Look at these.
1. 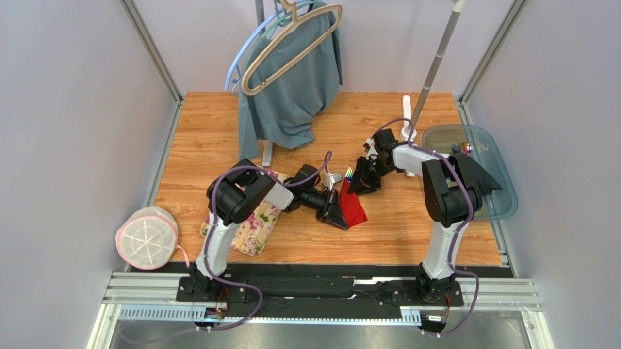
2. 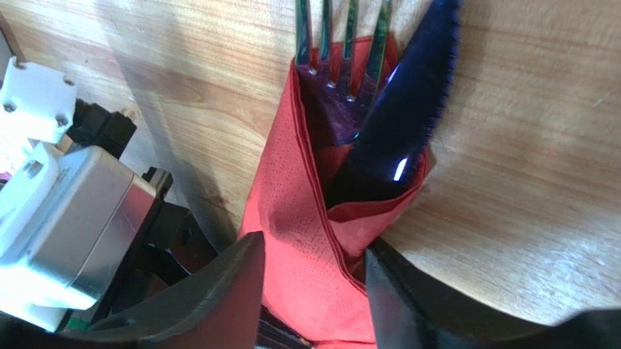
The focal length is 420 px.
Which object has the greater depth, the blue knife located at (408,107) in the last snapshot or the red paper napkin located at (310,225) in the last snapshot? The red paper napkin.
